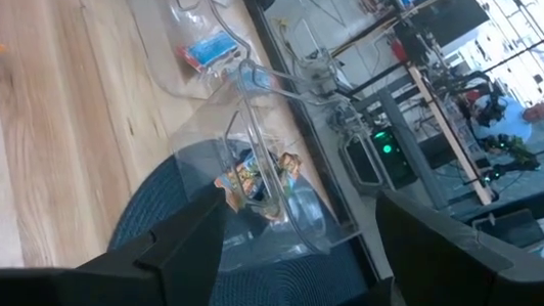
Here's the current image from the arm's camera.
Can you tell how much farther the camera is from the point at (x=156, y=101) than from the point at (x=268, y=248)?
Options: 109 millimeters | 21 millimeters | 63 millimeters | 37 millimeters
63 millimeters
What's the front-to-back distance from the point at (x=159, y=147) to the point at (x=425, y=144), relative to the camera?
Options: 5331 millimeters | 2926 millimeters | 9712 millimeters
2926 millimeters
depth of the point at (x=481, y=194)
Options: 2623 millimeters | 3711 millimeters
2623 millimeters
